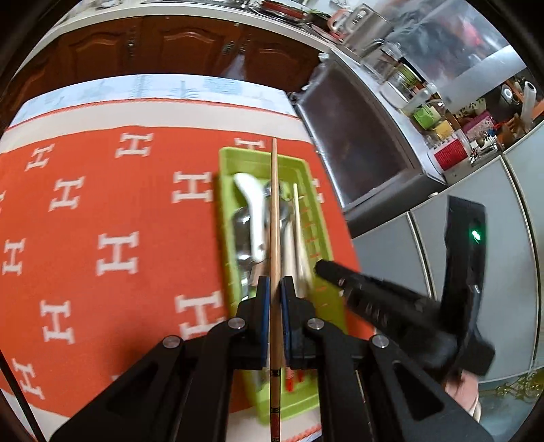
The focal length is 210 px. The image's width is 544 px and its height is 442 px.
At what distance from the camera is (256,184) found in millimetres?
248

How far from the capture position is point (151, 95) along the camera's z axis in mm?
266

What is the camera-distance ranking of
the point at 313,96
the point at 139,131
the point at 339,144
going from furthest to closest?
1. the point at 313,96
2. the point at 339,144
3. the point at 139,131

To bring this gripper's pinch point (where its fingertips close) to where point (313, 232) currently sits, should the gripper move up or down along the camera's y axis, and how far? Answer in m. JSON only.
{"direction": "up", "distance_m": 0.033}

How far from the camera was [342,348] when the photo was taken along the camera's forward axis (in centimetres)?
6.4

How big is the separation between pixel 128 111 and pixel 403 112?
0.849 m

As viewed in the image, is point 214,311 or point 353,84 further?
point 353,84

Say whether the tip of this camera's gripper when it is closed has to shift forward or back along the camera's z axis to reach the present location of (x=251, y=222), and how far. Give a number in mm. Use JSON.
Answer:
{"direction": "forward", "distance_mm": 93}

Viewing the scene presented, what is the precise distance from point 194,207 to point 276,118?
0.833 feet

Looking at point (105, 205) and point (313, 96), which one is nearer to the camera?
point (105, 205)

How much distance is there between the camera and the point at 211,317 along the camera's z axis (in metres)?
0.196

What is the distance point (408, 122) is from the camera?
0.546 metres

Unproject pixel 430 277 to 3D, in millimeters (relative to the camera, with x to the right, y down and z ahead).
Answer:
(435, 128, 439)

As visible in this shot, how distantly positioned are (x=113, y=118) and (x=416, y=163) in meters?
0.659

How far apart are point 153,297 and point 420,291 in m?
0.612

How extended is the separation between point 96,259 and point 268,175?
24.1 centimetres

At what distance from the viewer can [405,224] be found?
506mm

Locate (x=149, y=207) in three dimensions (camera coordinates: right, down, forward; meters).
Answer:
(-0.137, -0.026, 0.207)

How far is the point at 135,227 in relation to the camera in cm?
19.3

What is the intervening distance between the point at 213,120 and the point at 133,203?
0.184 m

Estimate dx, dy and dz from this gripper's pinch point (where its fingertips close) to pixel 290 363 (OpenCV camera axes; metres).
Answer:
(0.007, 0.015, -0.064)

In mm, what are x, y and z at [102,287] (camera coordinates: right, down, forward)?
(-170, 57, 155)

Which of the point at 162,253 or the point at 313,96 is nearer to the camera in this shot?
the point at 162,253

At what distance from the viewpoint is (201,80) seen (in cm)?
33.2

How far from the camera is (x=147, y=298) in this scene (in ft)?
0.572

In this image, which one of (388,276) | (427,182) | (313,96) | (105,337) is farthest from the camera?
(313,96)

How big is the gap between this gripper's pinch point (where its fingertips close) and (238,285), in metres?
0.054
